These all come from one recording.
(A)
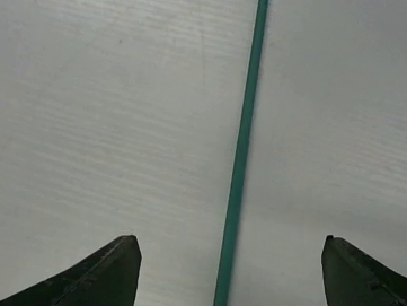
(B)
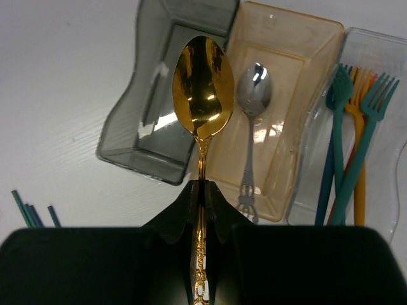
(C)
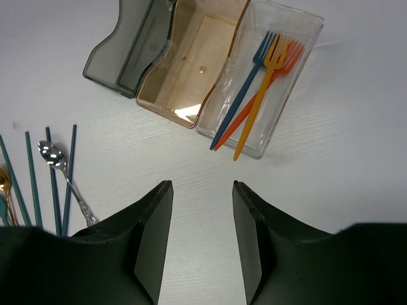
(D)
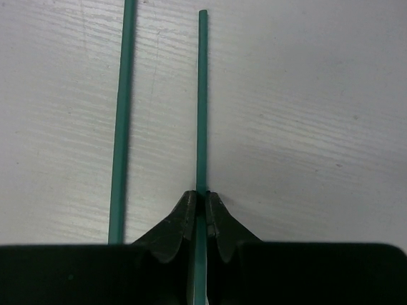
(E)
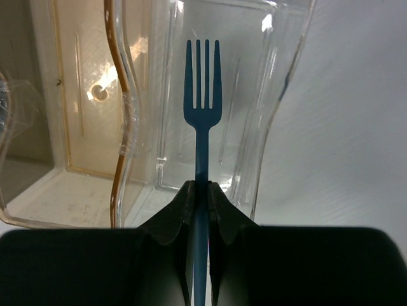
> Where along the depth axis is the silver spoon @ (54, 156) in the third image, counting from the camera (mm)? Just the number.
382
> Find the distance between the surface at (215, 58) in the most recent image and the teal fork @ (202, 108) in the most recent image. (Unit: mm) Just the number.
26
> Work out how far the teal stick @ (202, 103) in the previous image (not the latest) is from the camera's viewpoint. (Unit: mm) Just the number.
143
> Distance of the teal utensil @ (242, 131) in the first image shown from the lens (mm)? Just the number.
207
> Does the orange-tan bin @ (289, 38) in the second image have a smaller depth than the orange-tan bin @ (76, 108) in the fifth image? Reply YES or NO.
NO.
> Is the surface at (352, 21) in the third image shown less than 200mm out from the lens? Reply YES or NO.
NO.
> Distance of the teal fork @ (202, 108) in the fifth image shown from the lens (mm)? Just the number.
134
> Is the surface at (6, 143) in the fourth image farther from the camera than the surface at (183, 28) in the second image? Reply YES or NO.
NO.
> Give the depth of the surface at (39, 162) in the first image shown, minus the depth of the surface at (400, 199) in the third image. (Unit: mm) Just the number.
-73
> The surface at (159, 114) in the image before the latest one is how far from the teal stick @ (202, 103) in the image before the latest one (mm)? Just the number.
22
